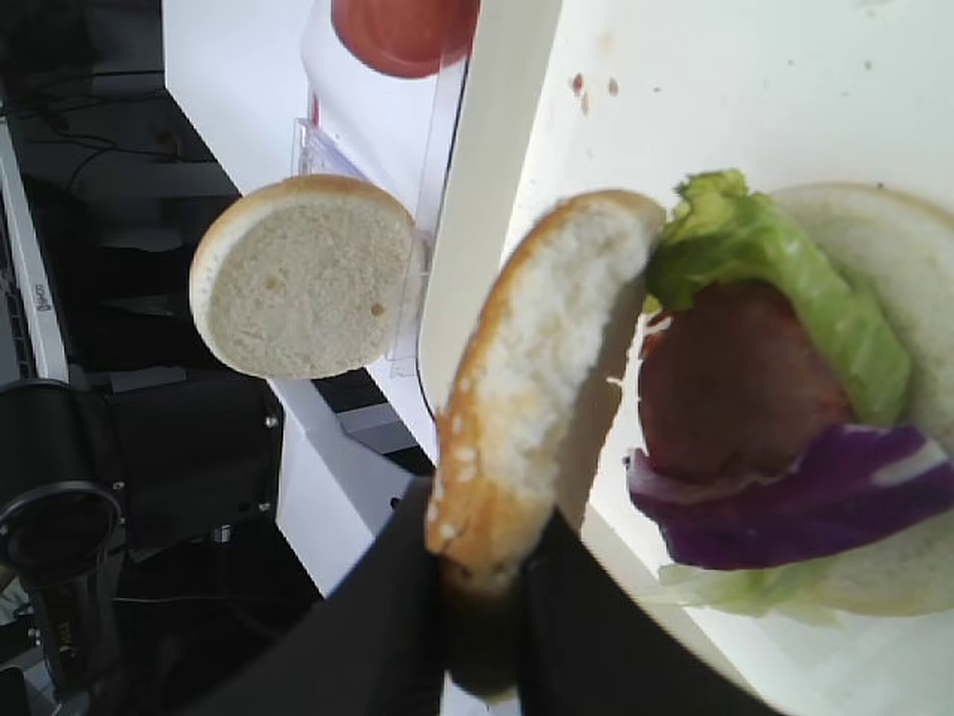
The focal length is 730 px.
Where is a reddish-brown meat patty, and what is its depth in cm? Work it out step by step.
Position in the image: (729, 391)
Edges: (680, 312), (775, 476)
Span in the image = √((775 - 680)² + (476 - 312)²) = 190 px
Actual span ≈ 4.2 cm
Distance from the camera = focal length × actual span / span in the image = 730 × 4.2 / 190 = 16.1 cm
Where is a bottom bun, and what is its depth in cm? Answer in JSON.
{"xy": [895, 285], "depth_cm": 13.8}
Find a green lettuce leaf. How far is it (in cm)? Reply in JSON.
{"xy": [775, 269], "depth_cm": 13.1}
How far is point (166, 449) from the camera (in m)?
0.417
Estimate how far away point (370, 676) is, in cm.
6.7
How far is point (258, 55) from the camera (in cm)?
45.9
